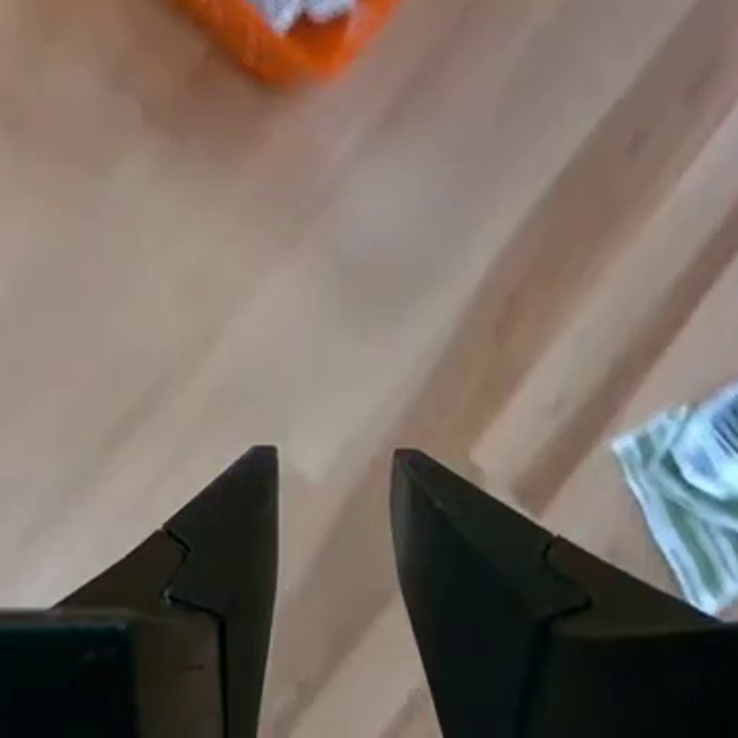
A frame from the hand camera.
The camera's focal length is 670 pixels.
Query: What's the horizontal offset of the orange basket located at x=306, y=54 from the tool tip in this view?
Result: left: 0.2 cm
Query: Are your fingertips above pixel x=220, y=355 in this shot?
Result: no
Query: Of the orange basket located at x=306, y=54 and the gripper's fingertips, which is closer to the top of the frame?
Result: the orange basket located at x=306, y=54
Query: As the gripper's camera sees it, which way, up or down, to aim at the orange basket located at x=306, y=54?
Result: up
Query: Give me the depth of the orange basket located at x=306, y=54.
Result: 19.2 cm
